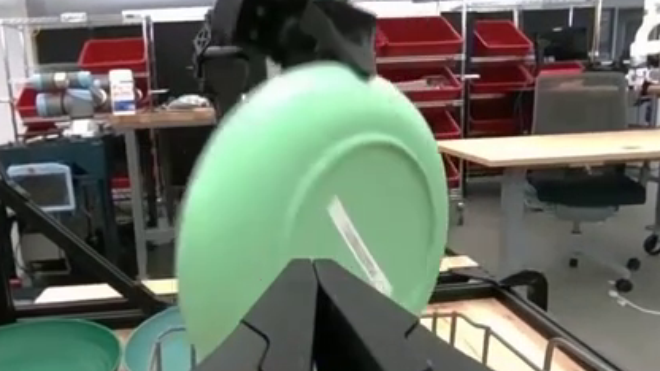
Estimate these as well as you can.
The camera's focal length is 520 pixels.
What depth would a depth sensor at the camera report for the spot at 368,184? approximately 1.1 ft
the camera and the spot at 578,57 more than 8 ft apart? yes
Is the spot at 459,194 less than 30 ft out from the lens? yes
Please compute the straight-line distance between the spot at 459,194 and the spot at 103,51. approximately 9.5 ft
